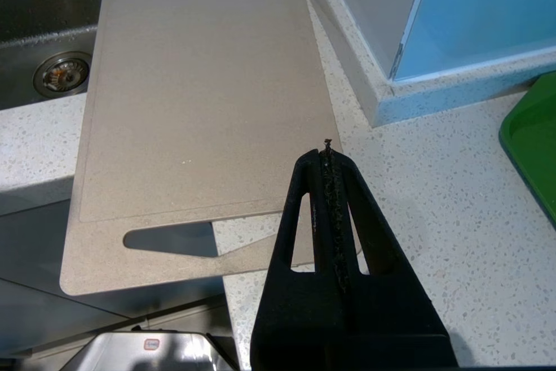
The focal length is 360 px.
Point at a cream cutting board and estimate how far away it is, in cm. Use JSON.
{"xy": [209, 112], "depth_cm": 35.8}
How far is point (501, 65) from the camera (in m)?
0.328
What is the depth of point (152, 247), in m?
0.302
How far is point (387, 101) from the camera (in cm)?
31.6
